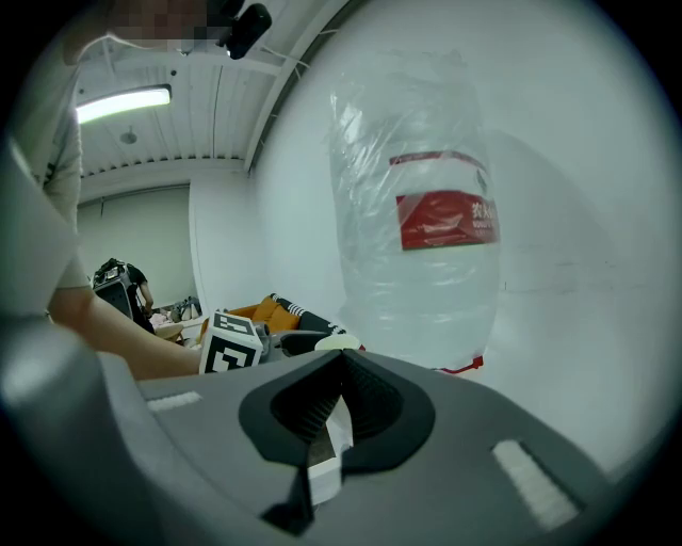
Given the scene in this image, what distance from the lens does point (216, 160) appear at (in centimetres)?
194.1

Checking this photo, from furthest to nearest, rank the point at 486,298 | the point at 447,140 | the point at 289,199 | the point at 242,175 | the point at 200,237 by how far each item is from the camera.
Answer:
1. the point at 242,175
2. the point at 200,237
3. the point at 289,199
4. the point at 486,298
5. the point at 447,140

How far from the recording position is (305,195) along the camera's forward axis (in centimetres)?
104.2

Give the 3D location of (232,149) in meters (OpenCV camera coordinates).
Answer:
(-1.707, -1.884, 1.867)

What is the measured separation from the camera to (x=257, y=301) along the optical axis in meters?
2.438

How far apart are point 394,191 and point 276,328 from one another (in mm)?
1349

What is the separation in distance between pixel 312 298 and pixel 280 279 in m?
0.726

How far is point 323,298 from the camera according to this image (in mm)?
1042

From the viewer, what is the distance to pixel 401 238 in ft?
0.518

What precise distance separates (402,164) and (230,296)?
2811mm

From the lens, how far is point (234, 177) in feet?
7.220

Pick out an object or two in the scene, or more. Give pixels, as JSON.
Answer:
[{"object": "ceiling tube light", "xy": [123, 103]}]

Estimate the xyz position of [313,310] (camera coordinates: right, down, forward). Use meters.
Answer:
(-0.219, 0.300, 1.189)

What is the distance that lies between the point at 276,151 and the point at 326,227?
4.205 ft

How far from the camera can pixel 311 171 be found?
0.941m

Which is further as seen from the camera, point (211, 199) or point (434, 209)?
point (211, 199)

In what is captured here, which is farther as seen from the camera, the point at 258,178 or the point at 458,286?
the point at 258,178

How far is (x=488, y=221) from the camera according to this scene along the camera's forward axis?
14.2 centimetres
